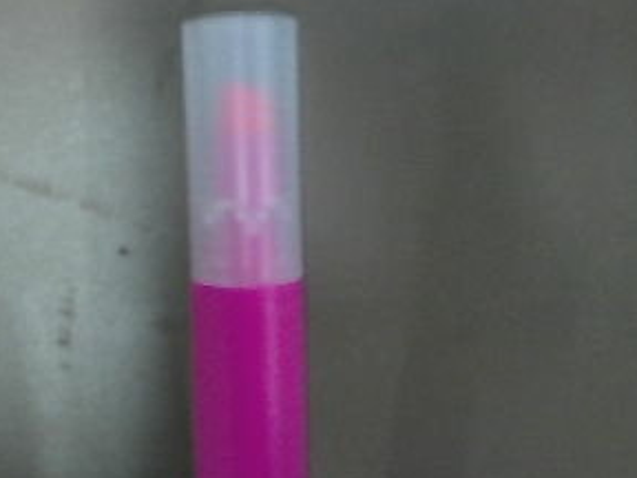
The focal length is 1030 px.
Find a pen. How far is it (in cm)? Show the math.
Location: (239, 56)
Edge pixels: (196, 377), (305, 373)
Apparent size = √((305 - 196)² + (377 - 373)²) = 109 px
Actual size ≈ 1.5 cm
Depth = focal length · actual size / apparent size = 1030 · 1.5 / 109 = 14.2 cm
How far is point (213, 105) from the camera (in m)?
0.139
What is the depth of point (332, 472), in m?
0.150
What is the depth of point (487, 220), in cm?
14.7
